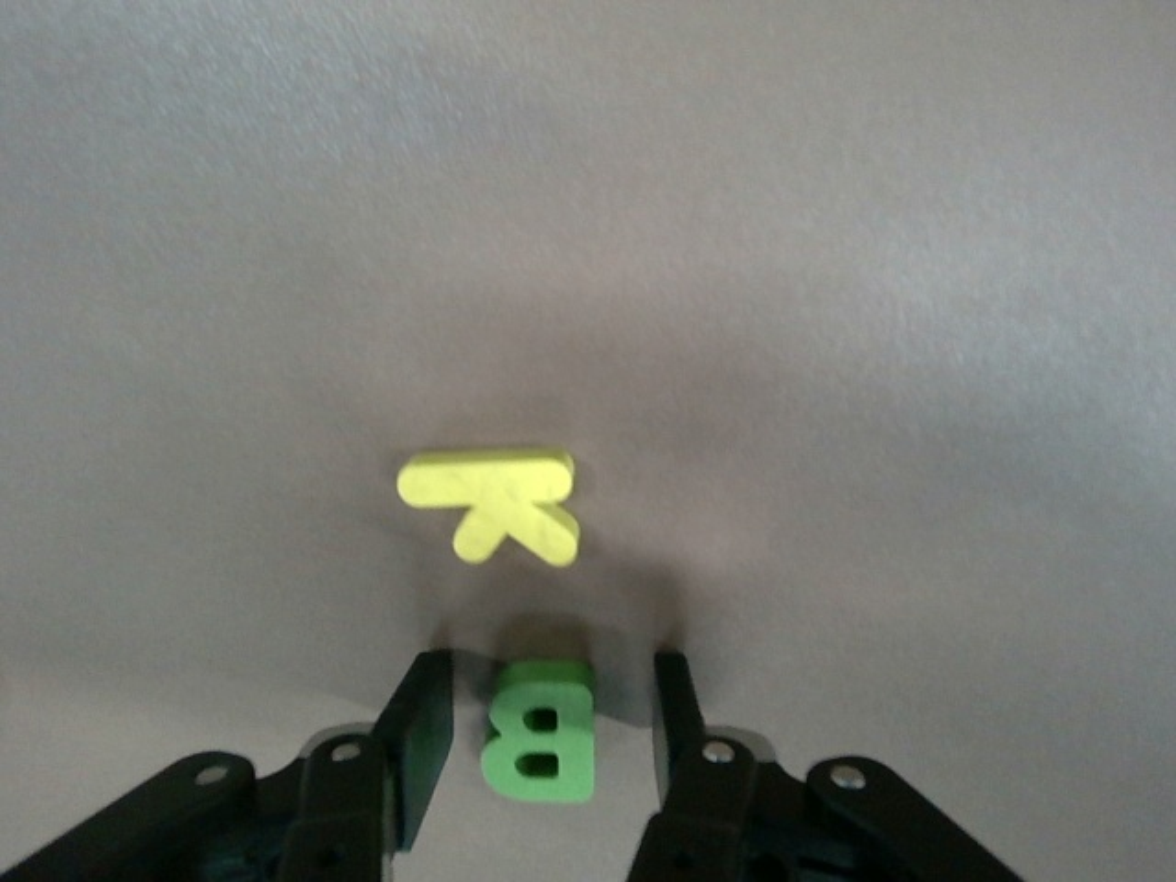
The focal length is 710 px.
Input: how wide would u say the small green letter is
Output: 0.8 in.
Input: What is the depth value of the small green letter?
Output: 6.3 in.
